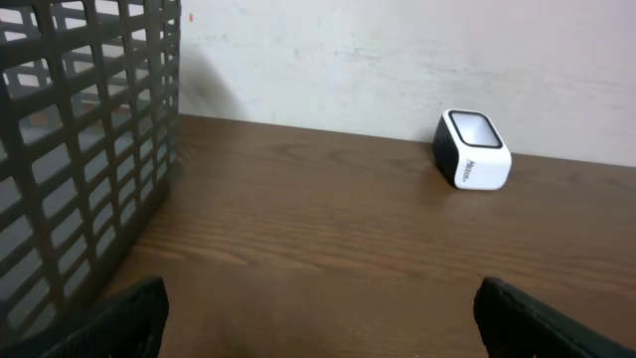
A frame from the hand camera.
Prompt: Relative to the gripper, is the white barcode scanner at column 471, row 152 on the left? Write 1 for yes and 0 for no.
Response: 0

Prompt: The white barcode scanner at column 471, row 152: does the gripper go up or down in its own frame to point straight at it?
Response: down

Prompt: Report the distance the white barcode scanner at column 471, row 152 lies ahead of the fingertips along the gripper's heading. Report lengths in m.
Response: 0.370 m

